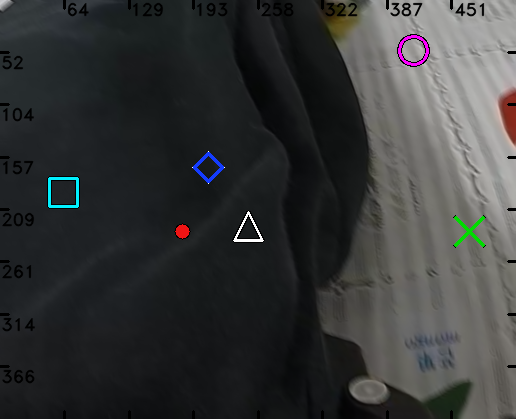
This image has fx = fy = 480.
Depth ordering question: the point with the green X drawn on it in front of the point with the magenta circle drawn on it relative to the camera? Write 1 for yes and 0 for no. 1
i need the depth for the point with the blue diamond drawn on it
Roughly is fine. 4 inches
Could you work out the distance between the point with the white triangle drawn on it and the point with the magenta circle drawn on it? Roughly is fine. 7 inches
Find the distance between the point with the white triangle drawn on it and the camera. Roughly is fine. 4 inches
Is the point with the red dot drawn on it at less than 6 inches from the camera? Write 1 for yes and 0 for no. 1
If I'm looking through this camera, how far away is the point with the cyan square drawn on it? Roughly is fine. 4 inches
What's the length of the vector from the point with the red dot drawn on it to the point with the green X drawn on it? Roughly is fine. 4 inches
